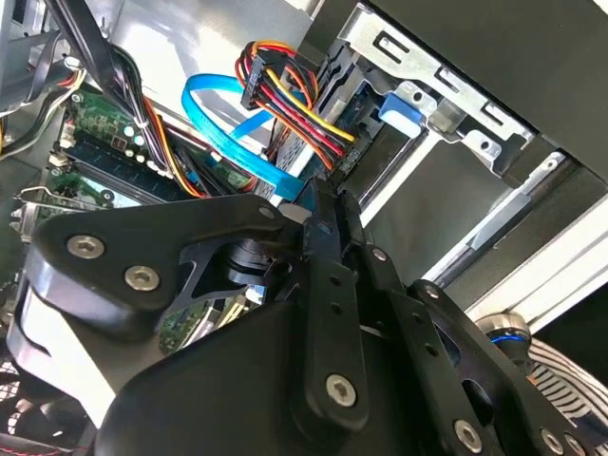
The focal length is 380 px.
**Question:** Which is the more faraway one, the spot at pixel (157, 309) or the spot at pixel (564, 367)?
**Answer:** spot at pixel (564, 367)

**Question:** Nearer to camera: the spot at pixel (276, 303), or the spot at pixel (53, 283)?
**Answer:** spot at pixel (53, 283)

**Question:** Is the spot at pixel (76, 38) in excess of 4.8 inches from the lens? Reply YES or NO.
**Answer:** YES

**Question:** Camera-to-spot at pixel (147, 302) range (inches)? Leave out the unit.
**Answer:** 2.8

